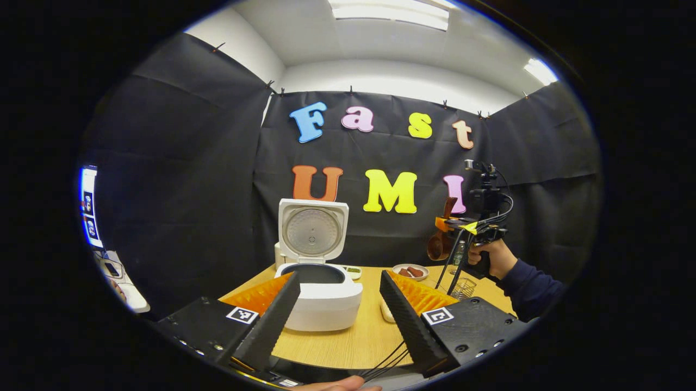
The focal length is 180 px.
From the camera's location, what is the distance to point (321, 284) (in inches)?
14.60

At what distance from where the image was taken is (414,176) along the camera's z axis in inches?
42.24

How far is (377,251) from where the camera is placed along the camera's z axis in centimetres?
102.6

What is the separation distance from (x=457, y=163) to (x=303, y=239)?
1.144 metres

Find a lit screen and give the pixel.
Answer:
(87, 206)

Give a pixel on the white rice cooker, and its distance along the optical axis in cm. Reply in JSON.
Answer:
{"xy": [322, 298], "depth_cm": 31.9}

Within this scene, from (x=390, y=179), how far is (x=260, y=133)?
945mm

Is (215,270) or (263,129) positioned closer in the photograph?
(215,270)

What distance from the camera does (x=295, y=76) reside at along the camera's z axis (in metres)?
1.490

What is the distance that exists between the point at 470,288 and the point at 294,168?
1.204m

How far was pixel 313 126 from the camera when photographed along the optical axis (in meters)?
1.056

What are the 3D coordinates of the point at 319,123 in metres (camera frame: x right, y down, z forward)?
(-0.194, -0.577, 1.059)

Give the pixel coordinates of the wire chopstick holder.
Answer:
(463,288)

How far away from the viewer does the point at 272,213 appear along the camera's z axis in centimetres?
99.9

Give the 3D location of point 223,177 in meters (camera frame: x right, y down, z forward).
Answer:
(-0.669, -0.130, 0.746)

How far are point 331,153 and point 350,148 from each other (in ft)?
0.425

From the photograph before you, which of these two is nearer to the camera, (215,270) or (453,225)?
(453,225)

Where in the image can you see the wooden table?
(348,342)

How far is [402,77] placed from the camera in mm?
1390

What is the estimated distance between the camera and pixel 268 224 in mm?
1001
